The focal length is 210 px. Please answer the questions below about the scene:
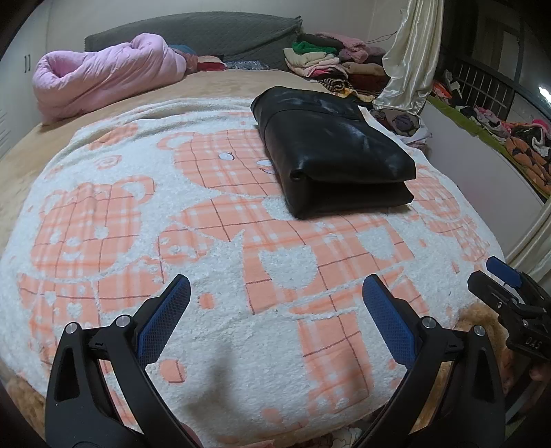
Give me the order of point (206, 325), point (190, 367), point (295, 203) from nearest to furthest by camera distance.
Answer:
point (190, 367) < point (206, 325) < point (295, 203)

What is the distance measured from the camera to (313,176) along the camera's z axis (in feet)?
0.77

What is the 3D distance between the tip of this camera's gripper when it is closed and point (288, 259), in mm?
84

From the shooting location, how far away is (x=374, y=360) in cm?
15.5

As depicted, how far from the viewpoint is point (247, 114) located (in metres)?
0.51

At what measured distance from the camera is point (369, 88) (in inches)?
59.04

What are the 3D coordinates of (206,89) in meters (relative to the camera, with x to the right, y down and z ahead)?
(-0.305, -0.579, 0.781)

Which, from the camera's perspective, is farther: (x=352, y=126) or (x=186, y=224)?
(x=352, y=126)

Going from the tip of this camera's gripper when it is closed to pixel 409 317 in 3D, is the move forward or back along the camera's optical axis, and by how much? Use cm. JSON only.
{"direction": "back", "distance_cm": 6.3}

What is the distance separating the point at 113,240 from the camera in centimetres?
19.2

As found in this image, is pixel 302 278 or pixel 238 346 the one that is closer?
pixel 238 346

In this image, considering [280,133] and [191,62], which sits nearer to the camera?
[280,133]

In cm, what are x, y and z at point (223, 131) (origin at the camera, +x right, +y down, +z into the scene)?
(-11.5, -19.6, 43.4)

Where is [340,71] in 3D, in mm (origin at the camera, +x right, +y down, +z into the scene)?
(534, -1216, 1368)

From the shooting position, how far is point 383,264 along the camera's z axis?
23.1 cm

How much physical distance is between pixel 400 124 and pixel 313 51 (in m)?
0.91

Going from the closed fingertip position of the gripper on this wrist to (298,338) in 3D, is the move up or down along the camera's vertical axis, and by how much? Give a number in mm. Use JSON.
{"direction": "down", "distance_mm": 68}

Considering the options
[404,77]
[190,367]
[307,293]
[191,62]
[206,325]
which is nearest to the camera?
[190,367]

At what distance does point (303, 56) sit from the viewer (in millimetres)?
1361

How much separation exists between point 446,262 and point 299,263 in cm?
24.6

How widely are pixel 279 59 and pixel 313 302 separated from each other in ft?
7.08

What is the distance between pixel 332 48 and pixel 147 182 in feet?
6.13

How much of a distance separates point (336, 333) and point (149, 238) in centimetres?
21.5

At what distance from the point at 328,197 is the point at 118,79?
104.1cm

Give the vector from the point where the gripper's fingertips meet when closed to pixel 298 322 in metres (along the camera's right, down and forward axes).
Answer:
(0.021, 0.056, 0.042)

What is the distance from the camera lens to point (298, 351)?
155mm

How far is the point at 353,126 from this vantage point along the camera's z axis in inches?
11.29
